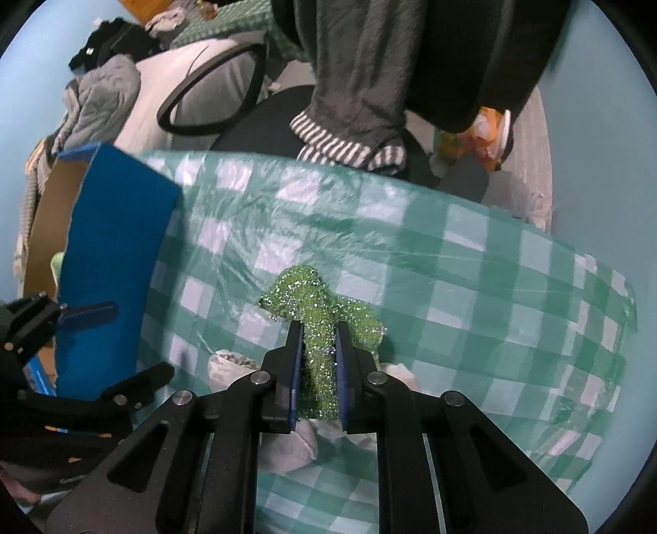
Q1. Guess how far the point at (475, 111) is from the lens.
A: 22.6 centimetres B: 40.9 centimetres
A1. A: 22.6 centimetres

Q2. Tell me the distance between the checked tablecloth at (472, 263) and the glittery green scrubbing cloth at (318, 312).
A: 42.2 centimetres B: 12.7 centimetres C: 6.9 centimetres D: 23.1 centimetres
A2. B: 12.7 centimetres

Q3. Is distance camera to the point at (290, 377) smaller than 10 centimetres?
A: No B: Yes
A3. B: Yes

